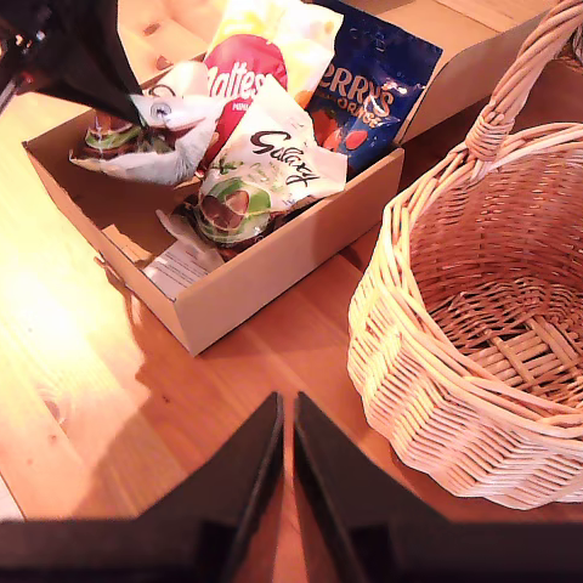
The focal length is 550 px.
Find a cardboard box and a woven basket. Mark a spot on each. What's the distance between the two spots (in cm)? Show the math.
Cardboard box: pixel (118, 221), depth ≈ 45.2 cm
Woven basket: pixel (504, 318), depth ≈ 37.1 cm
Difference across the image ≈ 29.4 cm
Depth difference = 45.2 − 37.1 = 8.1 cm
Total distance = √(difference across the image² + depth difference²) = √(29.4² + 8.1²) = 30.5 cm
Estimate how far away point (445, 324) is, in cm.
36.9
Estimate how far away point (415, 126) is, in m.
0.39
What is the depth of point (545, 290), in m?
0.38
